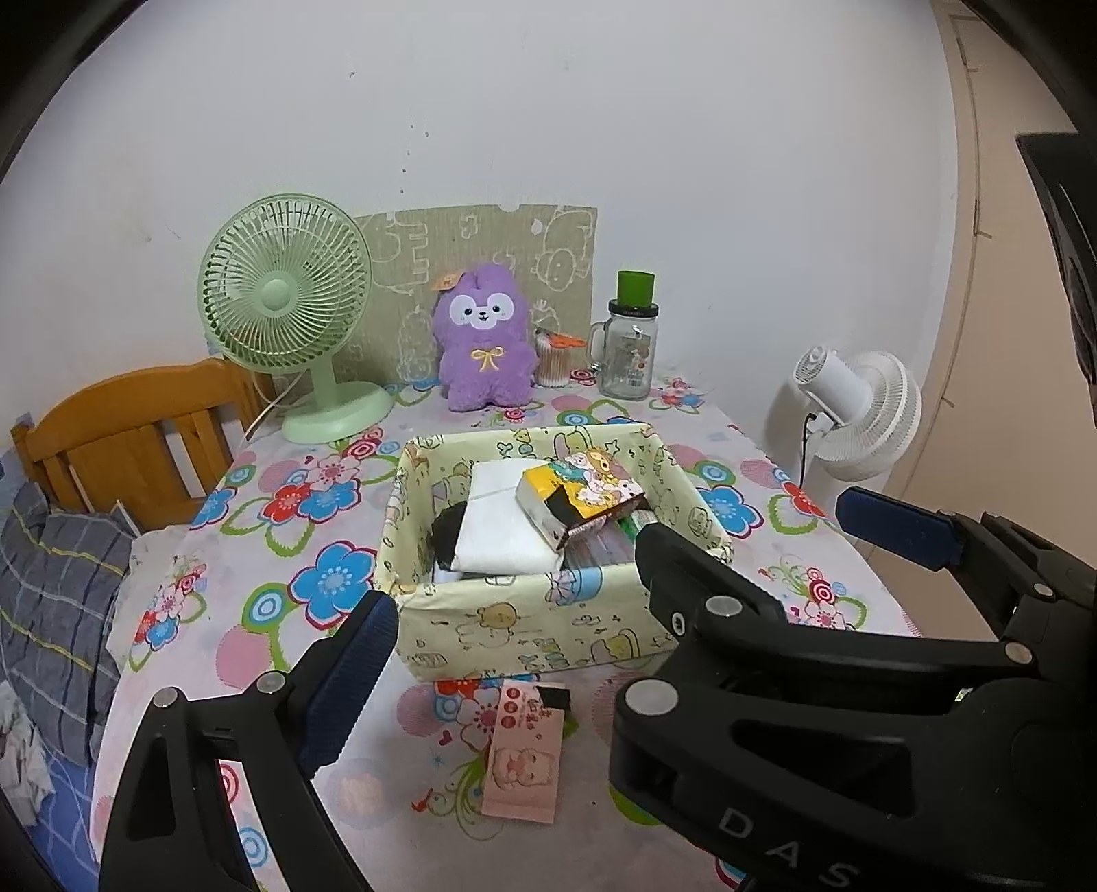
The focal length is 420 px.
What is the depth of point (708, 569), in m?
0.086
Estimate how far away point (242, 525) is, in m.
0.359
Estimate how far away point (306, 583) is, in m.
0.308
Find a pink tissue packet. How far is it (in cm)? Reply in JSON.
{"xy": [523, 760], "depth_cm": 20.0}
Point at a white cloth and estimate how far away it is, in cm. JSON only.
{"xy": [497, 540], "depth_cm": 26.7}
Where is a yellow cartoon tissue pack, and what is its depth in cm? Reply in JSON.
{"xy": [581, 490], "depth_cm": 27.0}
